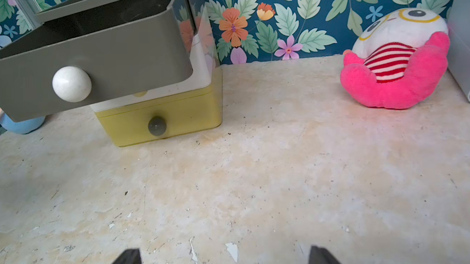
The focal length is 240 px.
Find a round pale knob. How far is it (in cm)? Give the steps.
Position in the image: (70, 78)
Opposite edges: (64, 99), (79, 68)
Size in the image = sqrt((79 - 64)^2 + (99 - 68)^2) = 34 px
Actual size ≈ 2.9 cm
Distance from the camera = focal length * actual size / size in the image = 240 * 2.9 / 34 = 20.5 cm
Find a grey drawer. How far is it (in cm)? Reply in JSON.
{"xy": [120, 32], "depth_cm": 19.6}
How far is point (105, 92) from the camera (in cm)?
22.8
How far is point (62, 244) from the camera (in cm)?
29.7
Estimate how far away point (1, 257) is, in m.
0.30
